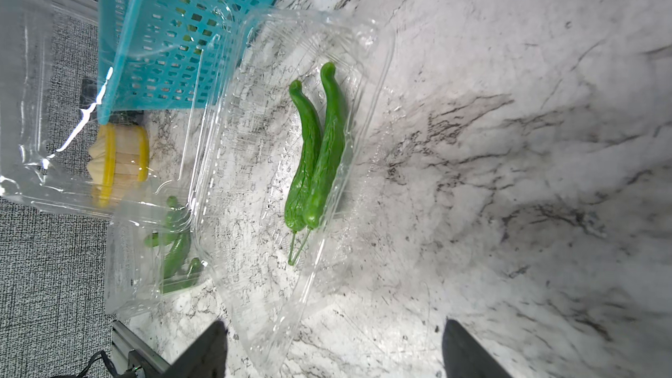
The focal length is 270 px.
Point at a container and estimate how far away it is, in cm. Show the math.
Position in the image: (292, 40)
Edge pixels: (248, 354), (316, 12)
Apparent size = sqrt((316 - 248)^2 + (354 - 12)^2) = 349 px
True size ≈ 28.6 cm
Depth = focal length * true size / apparent size = 270 * 28.6 / 349 = 22.1 cm
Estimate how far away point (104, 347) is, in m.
0.639
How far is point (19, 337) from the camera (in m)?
0.548
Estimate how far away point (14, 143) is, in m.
0.590
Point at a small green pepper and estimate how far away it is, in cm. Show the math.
Position in the image: (332, 146)
Edge pixels: (318, 225), (335, 81)
Apparent size = sqrt((335 - 318)^2 + (225 - 81)^2) = 145 px
True size ≈ 9.1 cm
Depth = focal length * true size / apparent size = 270 * 9.1 / 145 = 16.9 cm
